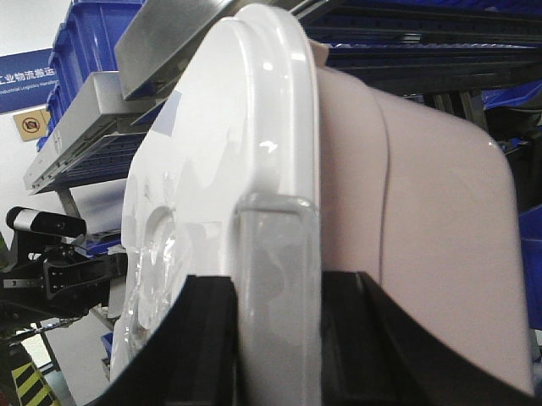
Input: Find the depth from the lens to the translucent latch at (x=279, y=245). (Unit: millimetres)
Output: That's 98mm.
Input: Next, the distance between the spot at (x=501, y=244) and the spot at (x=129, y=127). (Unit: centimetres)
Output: That's roughly 59.4cm.
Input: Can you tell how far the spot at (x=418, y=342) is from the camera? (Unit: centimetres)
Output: Depth: 7.9cm.
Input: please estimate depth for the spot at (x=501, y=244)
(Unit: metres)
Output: 0.172m, roughly.
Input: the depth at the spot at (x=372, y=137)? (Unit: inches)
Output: Approximately 5.5in.
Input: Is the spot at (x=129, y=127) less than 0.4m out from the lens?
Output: No.
